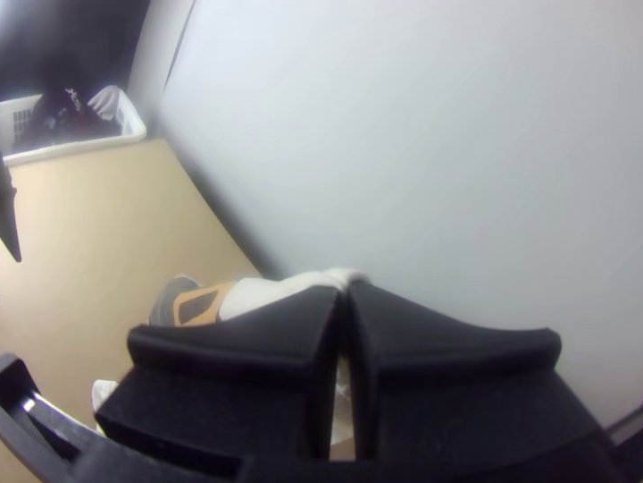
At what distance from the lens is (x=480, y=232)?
18.03 inches

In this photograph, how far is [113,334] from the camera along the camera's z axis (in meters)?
0.40

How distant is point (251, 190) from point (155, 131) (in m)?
0.69

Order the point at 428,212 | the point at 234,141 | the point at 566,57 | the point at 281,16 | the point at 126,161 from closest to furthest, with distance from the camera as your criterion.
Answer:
the point at 566,57
the point at 428,212
the point at 281,16
the point at 126,161
the point at 234,141

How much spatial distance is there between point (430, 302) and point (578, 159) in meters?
0.37

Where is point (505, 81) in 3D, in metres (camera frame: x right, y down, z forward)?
(0.278, -0.236, 0.356)

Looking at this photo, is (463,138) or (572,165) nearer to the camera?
(572,165)

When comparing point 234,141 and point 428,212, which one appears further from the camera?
point 234,141

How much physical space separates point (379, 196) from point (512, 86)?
0.31 metres

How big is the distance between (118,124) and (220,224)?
0.61 m

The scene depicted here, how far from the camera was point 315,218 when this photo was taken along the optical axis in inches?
26.20

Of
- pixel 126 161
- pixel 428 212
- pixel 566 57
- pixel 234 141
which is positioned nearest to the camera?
pixel 566 57

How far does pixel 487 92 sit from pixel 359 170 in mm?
275

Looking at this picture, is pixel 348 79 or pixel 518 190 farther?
pixel 348 79

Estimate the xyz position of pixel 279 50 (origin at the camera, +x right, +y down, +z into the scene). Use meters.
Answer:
(-0.106, -0.432, 0.602)

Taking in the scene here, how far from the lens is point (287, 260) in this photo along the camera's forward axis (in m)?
0.76

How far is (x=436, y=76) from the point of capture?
1.385ft

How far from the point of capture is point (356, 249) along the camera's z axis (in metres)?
0.62

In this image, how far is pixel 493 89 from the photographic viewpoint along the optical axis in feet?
1.23

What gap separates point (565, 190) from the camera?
1.150 feet

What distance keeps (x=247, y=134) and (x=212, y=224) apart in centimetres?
24.8

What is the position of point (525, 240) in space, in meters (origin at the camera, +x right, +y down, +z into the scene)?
(0.325, 0.007, 0.414)

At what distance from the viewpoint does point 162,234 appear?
585mm
